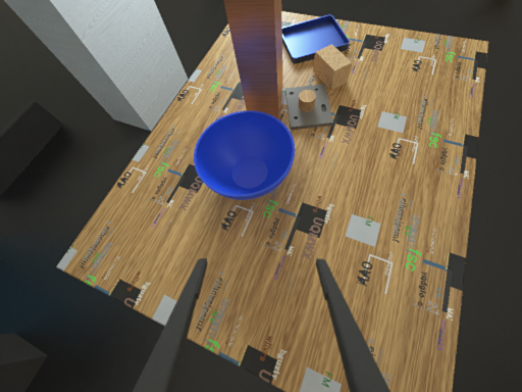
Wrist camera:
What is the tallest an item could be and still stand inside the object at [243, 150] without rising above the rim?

2.6 in.

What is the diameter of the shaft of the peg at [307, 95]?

1.2 in.

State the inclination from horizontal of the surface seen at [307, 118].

0 degrees.

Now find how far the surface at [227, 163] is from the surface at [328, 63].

10.7 in.

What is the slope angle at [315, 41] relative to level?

0 degrees.

